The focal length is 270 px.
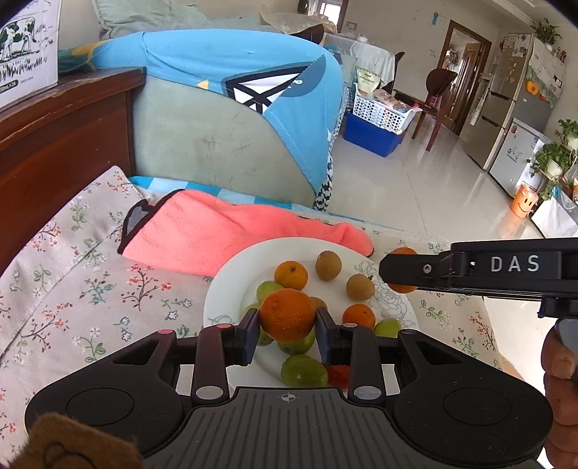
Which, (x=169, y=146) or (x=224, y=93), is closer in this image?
(x=224, y=93)

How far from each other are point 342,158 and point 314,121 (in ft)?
3.904

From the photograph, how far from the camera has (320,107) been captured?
311mm

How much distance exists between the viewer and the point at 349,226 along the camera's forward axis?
324mm

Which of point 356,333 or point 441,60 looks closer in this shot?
point 356,333

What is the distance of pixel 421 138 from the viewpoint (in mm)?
2249

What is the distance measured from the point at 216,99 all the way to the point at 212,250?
212mm

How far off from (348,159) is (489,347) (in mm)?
1353

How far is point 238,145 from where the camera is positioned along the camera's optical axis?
0.358 metres

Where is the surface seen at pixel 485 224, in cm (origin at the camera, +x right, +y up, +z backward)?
(115.6, 14.8, -128.5)

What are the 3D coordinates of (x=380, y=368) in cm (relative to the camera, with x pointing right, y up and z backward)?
(2.7, -3.5, -7.1)

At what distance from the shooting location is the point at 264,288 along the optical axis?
229mm

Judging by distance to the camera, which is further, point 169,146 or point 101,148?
point 169,146

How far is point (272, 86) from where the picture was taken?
295 millimetres

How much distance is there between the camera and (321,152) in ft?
1.153

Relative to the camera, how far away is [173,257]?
9.81 inches

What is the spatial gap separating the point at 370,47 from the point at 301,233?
2.268 m

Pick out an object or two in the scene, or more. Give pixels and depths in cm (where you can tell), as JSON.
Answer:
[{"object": "blue cushion", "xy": [235, 68], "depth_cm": 28.4}, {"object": "pink cloth", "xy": [216, 231], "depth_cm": 27.6}, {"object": "white plate", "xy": [235, 277], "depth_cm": 24.8}, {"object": "brown wooden cabinet", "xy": [54, 144]}, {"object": "floral tablecloth", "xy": [83, 281], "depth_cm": 21.9}]
